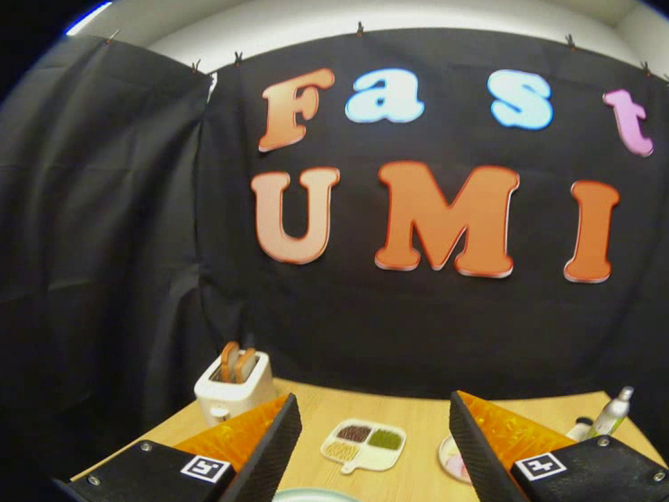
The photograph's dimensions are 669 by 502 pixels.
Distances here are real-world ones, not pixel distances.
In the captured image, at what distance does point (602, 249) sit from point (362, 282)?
65.4 centimetres

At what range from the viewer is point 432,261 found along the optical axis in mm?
696

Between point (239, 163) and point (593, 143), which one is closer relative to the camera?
point (593, 143)

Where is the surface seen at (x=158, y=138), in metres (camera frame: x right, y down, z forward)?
(-0.630, -0.457, 0.829)

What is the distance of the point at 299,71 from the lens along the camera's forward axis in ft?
2.519

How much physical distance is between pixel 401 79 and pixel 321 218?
0.497 m

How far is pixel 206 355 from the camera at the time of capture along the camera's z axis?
3.230ft

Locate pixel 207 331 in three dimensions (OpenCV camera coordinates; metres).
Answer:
(-0.487, 0.329, 0.997)

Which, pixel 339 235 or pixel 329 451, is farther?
pixel 339 235

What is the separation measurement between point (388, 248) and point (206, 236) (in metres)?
0.647

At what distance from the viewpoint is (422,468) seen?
397 millimetres

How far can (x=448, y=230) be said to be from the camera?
26.30 inches

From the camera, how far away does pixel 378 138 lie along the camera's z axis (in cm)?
70.5

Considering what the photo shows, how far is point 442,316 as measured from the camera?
0.704m

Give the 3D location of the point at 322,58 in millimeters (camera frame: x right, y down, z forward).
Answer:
(-68, -696, 736)

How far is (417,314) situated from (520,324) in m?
0.278

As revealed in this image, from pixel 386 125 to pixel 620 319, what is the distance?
0.894 meters

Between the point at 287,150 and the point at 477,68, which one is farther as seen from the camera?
the point at 287,150

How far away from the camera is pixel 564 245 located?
0.558 meters

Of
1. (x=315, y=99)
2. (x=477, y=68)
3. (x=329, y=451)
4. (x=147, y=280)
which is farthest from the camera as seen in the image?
(x=147, y=280)

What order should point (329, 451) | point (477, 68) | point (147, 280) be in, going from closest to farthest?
point (329, 451)
point (477, 68)
point (147, 280)

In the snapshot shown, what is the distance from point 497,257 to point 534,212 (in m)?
0.159

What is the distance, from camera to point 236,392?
470 millimetres
